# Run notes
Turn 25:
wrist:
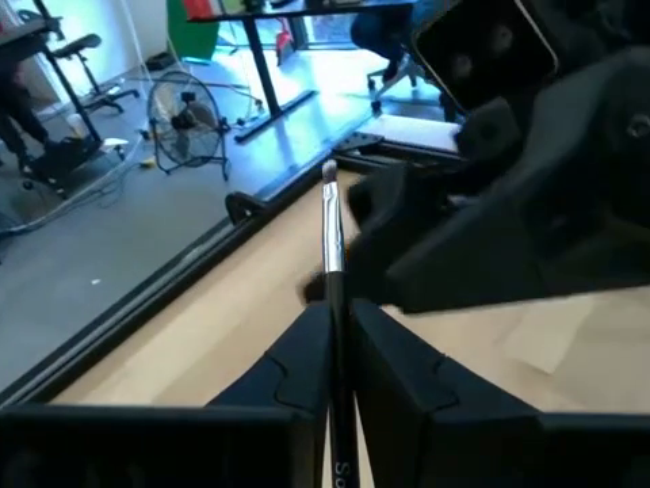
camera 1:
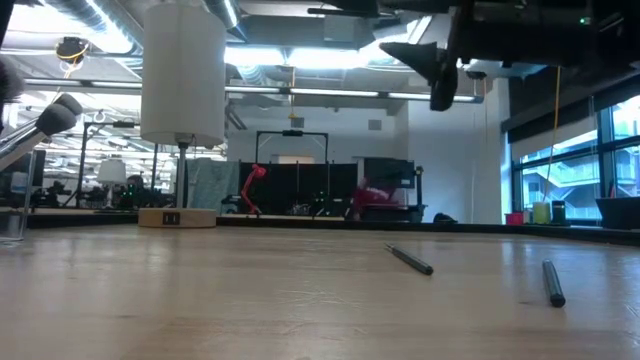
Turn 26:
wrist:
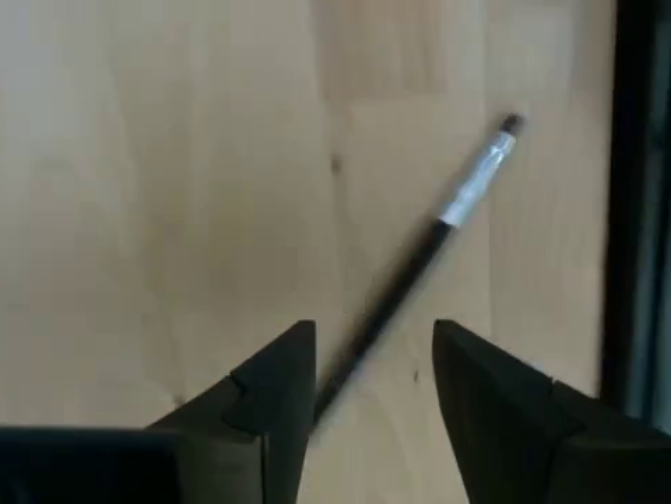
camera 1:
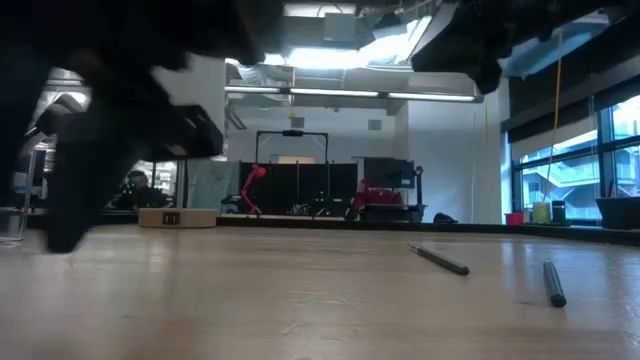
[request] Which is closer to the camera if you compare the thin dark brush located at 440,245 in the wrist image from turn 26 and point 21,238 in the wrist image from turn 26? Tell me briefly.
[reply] Point 21,238 in the wrist image from turn 26 is closest.
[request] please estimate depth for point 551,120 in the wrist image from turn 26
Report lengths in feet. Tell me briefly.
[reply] I'd say 0.5 feet.
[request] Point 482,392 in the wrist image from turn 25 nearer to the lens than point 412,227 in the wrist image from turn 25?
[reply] yes
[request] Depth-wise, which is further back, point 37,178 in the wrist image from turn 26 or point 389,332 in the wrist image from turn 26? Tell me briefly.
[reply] The farther one is point 389,332 in the wrist image from turn 26.
